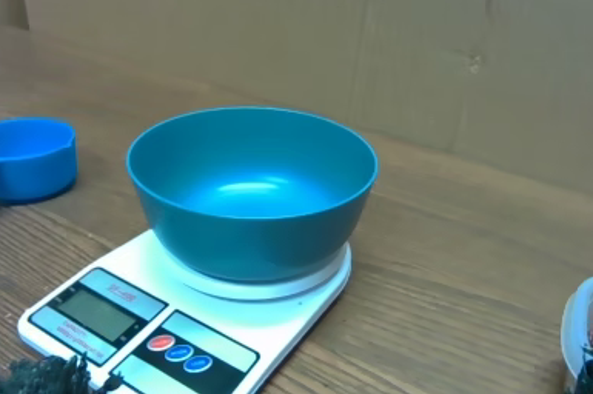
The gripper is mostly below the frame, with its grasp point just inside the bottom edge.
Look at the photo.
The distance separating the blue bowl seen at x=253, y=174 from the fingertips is 33.7 cm.
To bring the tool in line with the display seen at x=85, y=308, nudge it left.
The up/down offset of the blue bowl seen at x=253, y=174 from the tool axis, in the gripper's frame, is 8.3 cm down.
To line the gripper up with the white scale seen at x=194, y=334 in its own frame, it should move 8.5 cm left and 13.0 cm down.
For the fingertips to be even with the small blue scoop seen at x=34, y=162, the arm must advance 32.5 cm.
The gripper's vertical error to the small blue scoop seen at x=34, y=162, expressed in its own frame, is 7.5 cm down.
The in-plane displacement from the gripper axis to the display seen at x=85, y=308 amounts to 15.8 cm left and 12.2 cm down.
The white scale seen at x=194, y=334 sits 23.1 cm from the gripper's fingertips.
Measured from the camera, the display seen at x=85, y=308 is 31.6 cm away.
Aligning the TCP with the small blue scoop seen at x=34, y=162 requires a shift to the left.
